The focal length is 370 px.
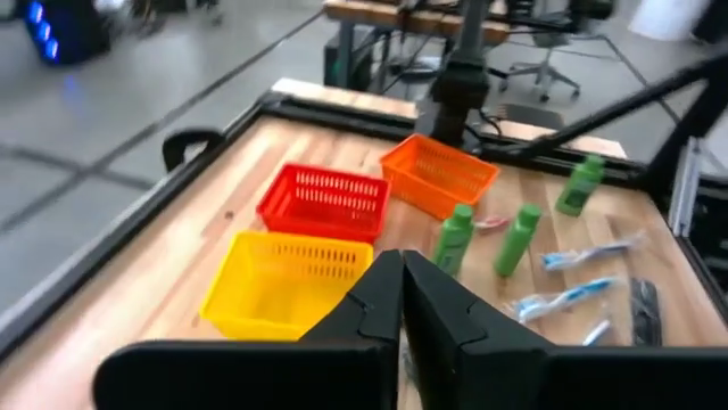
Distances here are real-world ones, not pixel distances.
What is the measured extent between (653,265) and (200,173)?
26.15 inches

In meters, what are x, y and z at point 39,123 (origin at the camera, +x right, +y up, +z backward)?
(-1.956, 0.512, -2.181)

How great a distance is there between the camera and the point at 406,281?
0.091 m

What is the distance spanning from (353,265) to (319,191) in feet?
0.488

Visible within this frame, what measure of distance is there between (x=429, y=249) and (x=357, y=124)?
317 mm

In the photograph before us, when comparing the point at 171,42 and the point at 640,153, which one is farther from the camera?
the point at 171,42

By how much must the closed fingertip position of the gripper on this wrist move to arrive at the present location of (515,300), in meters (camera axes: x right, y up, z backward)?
(0.168, -0.089, -0.329)

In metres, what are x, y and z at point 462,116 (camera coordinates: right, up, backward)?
(0.166, 0.160, -0.638)

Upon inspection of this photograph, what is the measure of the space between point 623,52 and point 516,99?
6.493 ft

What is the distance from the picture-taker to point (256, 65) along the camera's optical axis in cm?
304.9

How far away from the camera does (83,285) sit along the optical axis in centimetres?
40.0

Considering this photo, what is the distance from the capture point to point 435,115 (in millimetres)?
678

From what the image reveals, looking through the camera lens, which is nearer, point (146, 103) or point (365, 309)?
point (365, 309)

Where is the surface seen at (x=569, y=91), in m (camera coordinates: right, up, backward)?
(1.710, 0.990, -3.085)

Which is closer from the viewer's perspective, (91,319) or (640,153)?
(91,319)

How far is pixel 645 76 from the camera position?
3377 mm

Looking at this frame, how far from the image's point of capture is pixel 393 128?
0.718m

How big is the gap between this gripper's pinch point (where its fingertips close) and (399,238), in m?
0.394

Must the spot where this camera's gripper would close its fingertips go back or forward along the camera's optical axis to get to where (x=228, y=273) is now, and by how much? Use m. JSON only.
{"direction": "forward", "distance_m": 0.268}

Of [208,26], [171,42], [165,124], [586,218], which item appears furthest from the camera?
[208,26]

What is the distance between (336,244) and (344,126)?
35.6 centimetres

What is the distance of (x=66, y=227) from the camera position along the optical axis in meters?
1.570

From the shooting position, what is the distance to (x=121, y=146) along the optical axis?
2.065 m

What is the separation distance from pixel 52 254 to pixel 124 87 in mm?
1658

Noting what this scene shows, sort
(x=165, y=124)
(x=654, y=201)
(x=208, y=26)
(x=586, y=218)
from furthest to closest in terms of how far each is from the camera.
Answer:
1. (x=208, y=26)
2. (x=165, y=124)
3. (x=654, y=201)
4. (x=586, y=218)

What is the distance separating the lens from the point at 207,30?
12.008 ft

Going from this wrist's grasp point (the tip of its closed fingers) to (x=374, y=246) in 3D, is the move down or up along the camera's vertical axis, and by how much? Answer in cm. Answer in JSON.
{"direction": "down", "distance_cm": 3.0}
